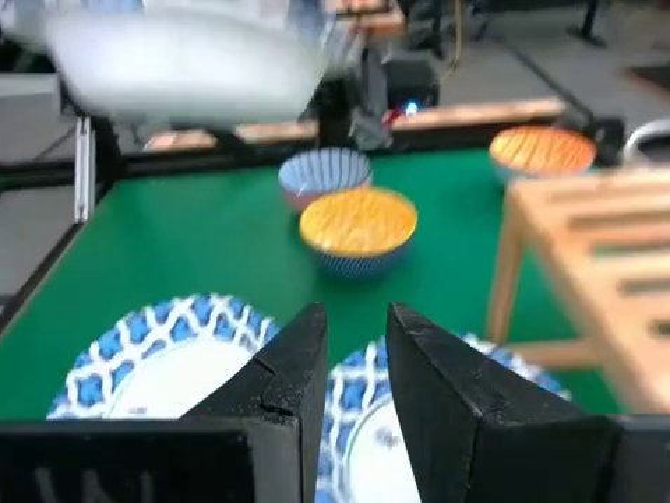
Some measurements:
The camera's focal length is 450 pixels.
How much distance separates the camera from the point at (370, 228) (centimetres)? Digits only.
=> 51.5
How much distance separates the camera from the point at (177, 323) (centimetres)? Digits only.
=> 40.7
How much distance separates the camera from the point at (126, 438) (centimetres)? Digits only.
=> 3.5
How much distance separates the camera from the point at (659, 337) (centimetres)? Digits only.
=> 18.6
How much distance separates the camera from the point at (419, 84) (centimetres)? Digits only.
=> 216.4
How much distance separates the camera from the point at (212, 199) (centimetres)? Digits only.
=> 65.5
